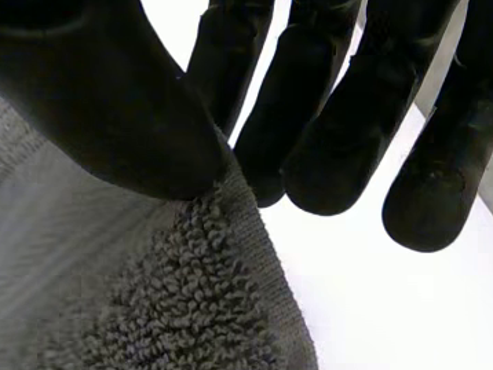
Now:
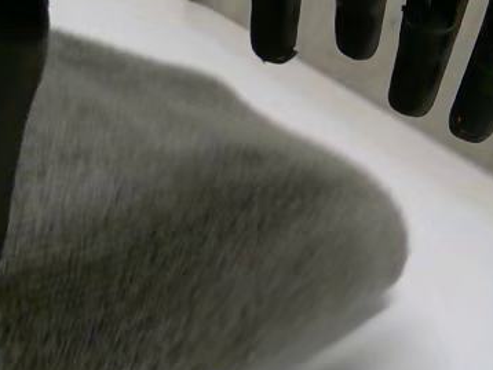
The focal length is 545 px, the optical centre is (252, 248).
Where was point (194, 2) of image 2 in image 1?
out of view
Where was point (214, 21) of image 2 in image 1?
out of view
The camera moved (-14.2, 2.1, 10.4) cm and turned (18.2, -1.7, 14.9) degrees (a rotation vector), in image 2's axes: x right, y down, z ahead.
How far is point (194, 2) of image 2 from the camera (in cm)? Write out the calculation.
Same point in image 1: out of view, so can't triangulate
Depth ≈ 86.7 cm
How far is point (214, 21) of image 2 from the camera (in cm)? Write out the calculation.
Same point in image 1: out of view, so can't triangulate
Depth ≈ 80.8 cm
